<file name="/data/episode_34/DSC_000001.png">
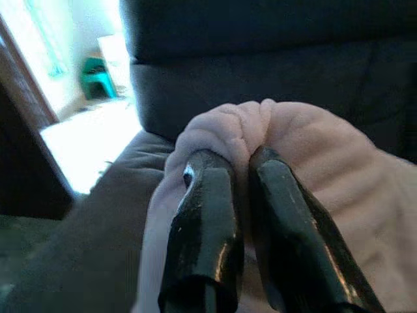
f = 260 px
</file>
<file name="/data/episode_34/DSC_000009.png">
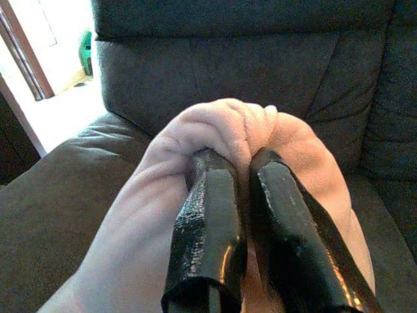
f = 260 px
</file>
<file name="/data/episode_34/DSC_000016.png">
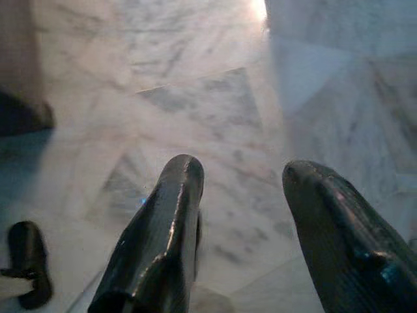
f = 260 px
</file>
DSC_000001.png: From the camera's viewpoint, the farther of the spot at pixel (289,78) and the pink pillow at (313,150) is the spot at pixel (289,78).
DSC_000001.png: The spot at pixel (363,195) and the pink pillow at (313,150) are 0.026 m apart.
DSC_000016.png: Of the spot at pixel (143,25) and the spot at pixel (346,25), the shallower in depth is the spot at pixel (143,25).
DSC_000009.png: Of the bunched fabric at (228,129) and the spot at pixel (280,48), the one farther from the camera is the spot at pixel (280,48).
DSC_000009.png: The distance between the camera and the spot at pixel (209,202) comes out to 0.062 m.
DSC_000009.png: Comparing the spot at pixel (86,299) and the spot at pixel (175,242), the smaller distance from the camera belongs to the spot at pixel (175,242).
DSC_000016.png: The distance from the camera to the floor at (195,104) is 0.675 m.
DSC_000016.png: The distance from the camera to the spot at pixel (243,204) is 0.637 m.
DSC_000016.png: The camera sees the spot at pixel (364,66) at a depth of 0.853 m.
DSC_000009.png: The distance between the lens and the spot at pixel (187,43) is 0.577 m.
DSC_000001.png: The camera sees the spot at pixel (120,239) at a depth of 0.411 m.
